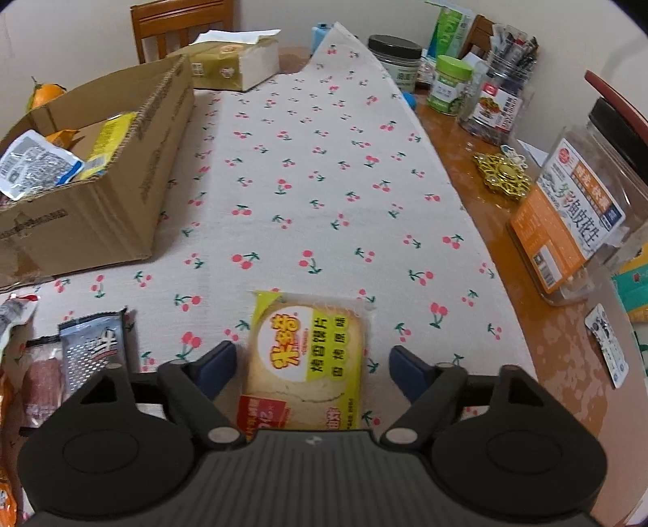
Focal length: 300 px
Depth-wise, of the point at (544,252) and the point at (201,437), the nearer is the point at (201,437).
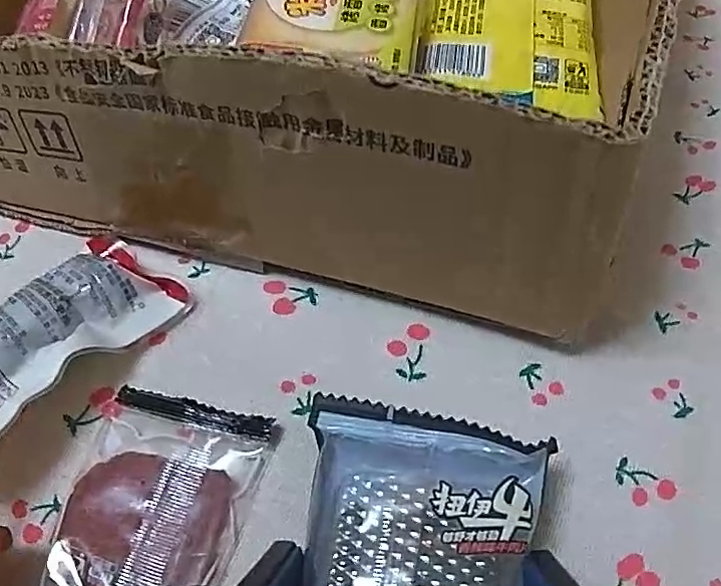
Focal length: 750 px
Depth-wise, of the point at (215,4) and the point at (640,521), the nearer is the point at (640,521).
